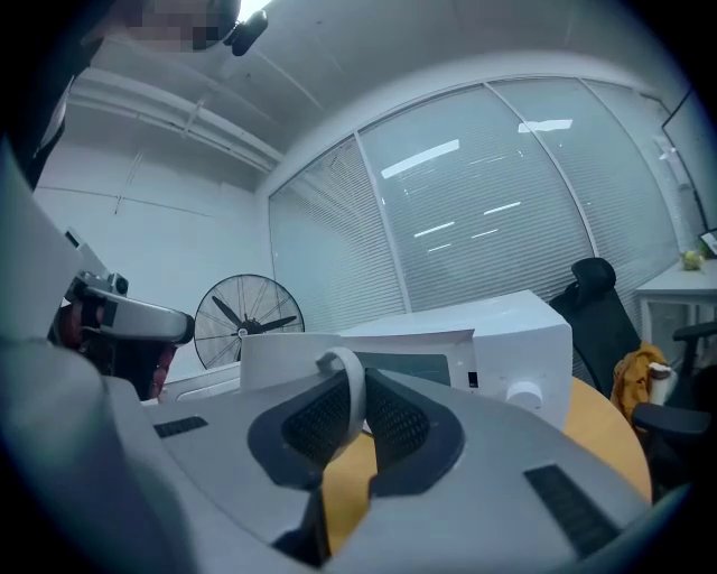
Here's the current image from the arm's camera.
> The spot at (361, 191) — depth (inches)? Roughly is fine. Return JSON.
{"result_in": 41}
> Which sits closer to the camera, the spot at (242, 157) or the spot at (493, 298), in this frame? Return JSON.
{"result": "spot at (493, 298)"}
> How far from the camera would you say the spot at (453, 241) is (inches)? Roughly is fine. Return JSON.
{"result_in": 31}
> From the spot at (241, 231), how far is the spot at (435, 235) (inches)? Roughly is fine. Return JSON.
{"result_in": 68}
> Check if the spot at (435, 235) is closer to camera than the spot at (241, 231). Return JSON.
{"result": true}
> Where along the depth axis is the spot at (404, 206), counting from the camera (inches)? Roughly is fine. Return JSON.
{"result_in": 36}
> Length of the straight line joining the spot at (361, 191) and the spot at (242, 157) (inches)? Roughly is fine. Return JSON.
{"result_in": 54}
